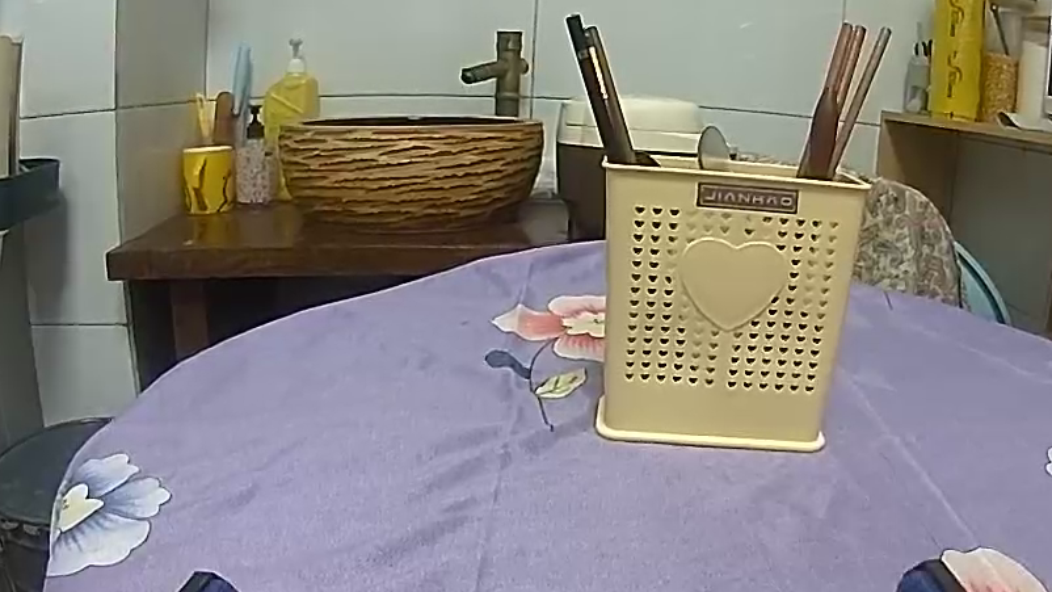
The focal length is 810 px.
How long does the woven basin at (373, 171) measure from end to end? Answer: About 34.2 cm
Give me the width of the cream perforated utensil holder at (731, 272), please. Answer: About 13.0 cm
Compute the depth of the cream perforated utensil holder at (731, 272) in camera coordinates. Answer: About 41.6 cm
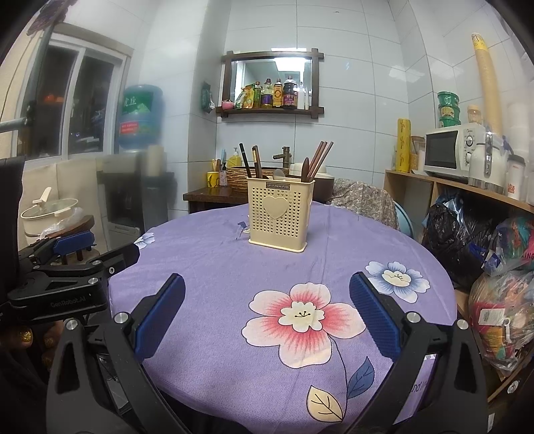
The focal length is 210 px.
Give me the width of the utensil holder at (279, 205), please. Answer: About 13.5 cm
Compute the depth of the chopstick at (316, 169) in camera coordinates. Answer: About 44.8 cm
